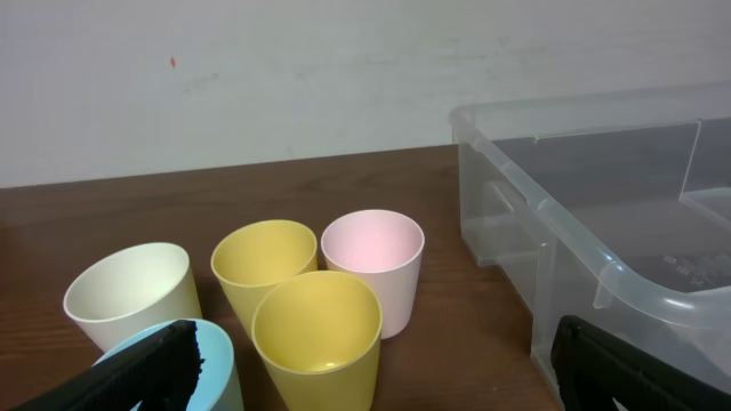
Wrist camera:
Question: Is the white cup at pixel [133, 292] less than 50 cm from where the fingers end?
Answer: Yes.

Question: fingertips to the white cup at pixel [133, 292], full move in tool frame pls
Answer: Left 18.1 cm, then down 11.3 cm, then forward 15.4 cm.

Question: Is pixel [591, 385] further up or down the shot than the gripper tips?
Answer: Down.

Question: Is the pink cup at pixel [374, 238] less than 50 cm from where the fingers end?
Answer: Yes.

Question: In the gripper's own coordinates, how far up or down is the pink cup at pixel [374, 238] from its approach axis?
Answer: Down 9.0 cm.

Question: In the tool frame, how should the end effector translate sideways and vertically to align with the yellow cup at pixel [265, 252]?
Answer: Left 8.6 cm, then down 10.1 cm.

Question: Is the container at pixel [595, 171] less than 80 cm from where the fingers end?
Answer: Yes.

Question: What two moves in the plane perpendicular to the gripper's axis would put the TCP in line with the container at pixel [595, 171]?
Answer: Right 25.1 cm, then down 7.3 cm.

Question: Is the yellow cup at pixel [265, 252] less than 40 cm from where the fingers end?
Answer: Yes.

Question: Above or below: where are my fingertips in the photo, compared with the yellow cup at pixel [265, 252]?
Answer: Below.

